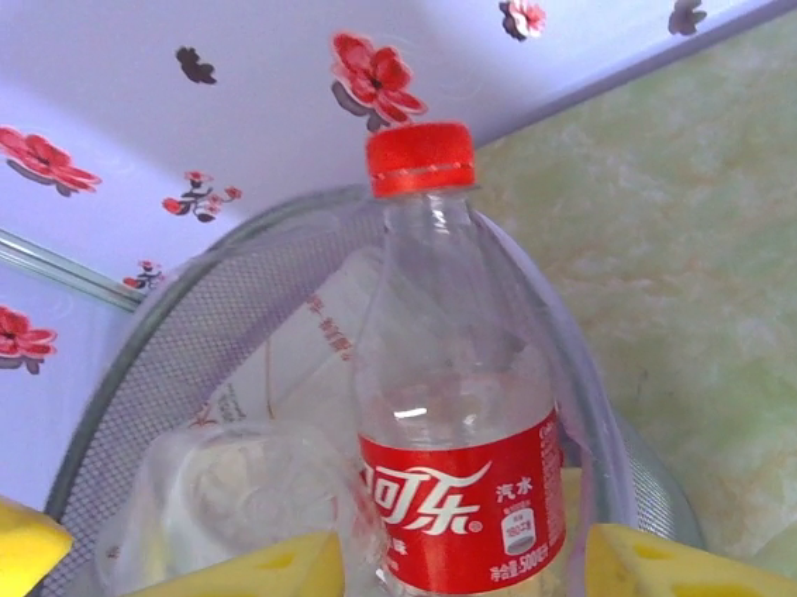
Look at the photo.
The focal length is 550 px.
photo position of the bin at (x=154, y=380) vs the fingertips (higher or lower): higher
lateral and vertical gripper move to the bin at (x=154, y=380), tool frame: 147 millimetres left, then 58 millimetres down
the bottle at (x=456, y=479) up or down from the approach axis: down
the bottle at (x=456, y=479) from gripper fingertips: 52 millimetres
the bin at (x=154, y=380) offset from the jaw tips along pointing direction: 163 millimetres
